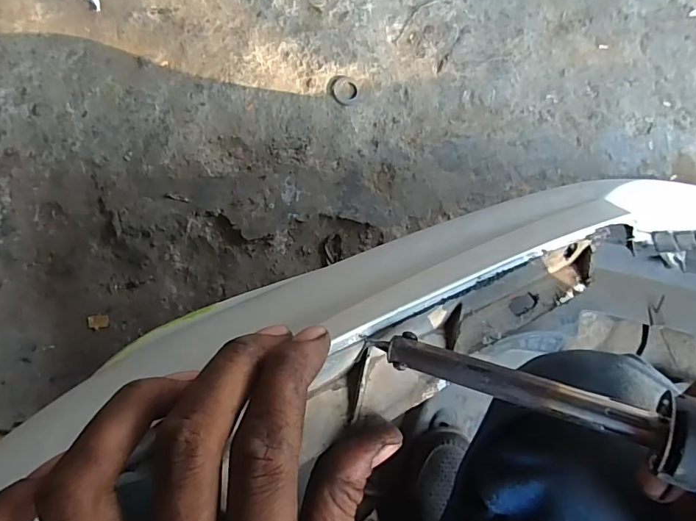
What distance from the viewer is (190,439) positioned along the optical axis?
122 mm

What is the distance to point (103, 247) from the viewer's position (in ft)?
2.052

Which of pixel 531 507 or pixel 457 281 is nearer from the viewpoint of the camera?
pixel 457 281

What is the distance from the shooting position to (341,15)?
72.4 centimetres

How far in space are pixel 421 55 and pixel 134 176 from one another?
481mm

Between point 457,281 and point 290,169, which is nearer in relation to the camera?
point 457,281

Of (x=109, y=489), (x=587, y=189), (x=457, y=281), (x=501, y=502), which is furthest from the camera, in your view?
(x=587, y=189)

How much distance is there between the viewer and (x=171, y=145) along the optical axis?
0.655 m

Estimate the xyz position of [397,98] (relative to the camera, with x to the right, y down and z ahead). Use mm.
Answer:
(75, -252, 712)

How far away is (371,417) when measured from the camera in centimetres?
18.1

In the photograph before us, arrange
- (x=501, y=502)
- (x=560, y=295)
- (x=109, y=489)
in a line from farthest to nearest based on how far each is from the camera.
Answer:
(x=501, y=502) → (x=560, y=295) → (x=109, y=489)

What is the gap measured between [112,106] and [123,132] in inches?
1.87

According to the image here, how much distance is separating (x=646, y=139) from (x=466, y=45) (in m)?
0.317

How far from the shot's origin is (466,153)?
699 mm

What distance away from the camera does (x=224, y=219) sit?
64.0 cm

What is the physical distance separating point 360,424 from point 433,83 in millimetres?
653

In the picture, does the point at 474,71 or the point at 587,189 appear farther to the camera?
the point at 474,71

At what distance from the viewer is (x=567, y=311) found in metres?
0.624

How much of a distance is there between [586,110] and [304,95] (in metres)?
0.442

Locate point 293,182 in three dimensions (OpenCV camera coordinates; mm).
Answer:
(-80, -114, 658)

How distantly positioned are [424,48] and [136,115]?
458 mm

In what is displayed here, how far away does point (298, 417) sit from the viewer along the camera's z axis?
137 mm

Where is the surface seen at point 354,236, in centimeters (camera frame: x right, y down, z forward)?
(0.8, -3.6, 66.7)
